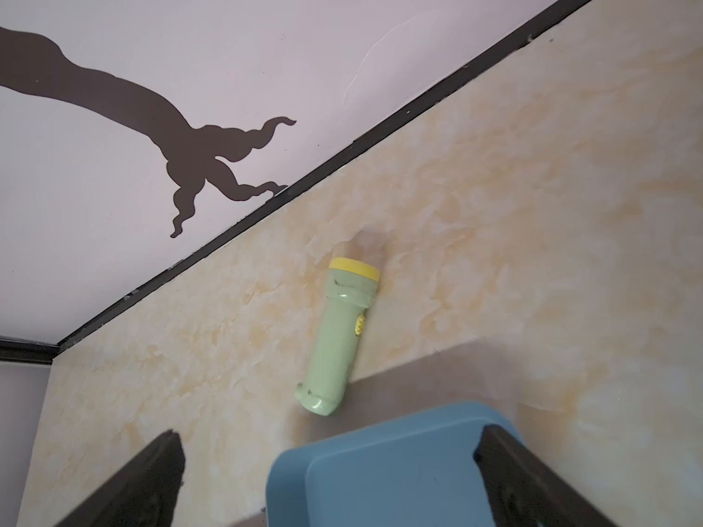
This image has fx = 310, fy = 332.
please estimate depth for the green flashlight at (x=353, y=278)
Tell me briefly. 262 mm or so.
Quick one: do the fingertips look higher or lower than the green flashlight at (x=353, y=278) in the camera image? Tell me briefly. The fingertips are lower in the camera image.
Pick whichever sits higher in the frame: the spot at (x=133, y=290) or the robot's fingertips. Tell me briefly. In the frame, the spot at (x=133, y=290) appears higher than the robot's fingertips.
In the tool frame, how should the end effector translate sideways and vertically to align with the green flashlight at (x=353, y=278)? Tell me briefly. Shift 16 mm right and 34 mm down.
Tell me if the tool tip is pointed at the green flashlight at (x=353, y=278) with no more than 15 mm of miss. no
